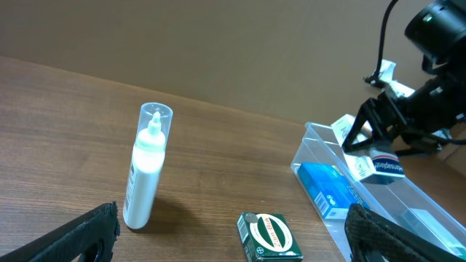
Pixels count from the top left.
For the green box near (266, 236), the stationary target, which direction must the bottle be moved horizontally in the image? right
Determine whether a 0.07m forward translation of the gripper leaves the fingertips short of the point level with the green box near (266, 236). Answer yes or no. yes
To get the green box near (266, 236) to the bottle, which way does it have to go in the frame: down or up? up
Suppose the gripper extends 0.3m forward. Do the fingertips end up short of the point level with the bottle? Answer yes or no. no
